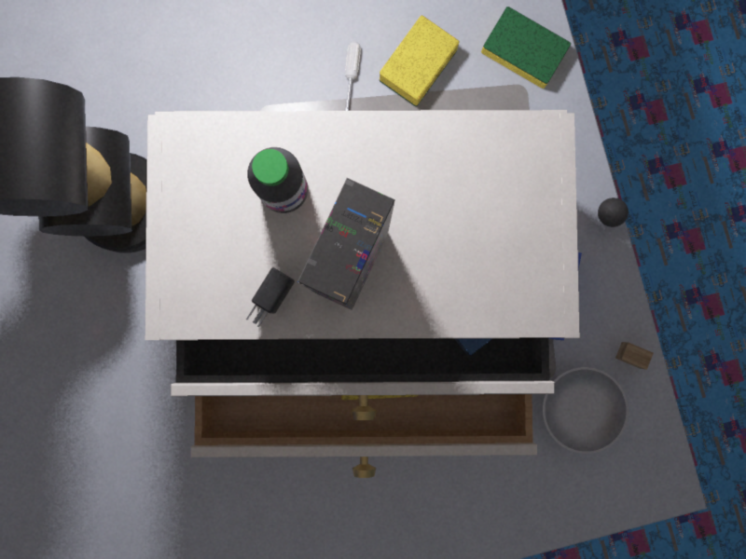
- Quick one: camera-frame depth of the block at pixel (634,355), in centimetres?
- About 99.9 centimetres.
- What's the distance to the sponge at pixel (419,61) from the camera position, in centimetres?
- About 101.1 centimetres.
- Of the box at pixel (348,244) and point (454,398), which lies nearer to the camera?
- The box at pixel (348,244).
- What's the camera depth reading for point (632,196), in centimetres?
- About 171.5 centimetres.
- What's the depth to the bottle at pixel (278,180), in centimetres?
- About 65.2 centimetres.
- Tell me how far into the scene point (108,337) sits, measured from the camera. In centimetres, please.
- About 102.3 centimetres.
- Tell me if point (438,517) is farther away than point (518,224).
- Yes.
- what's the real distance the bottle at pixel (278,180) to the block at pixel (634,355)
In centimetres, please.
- About 58.2 centimetres.
